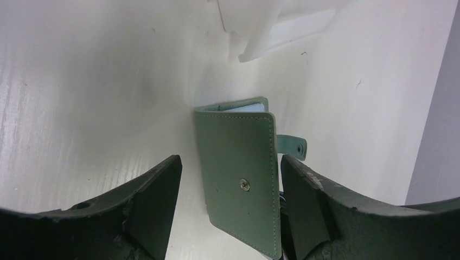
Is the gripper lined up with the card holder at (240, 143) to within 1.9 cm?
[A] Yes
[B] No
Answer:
A
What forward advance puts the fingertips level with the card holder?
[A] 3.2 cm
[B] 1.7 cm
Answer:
B
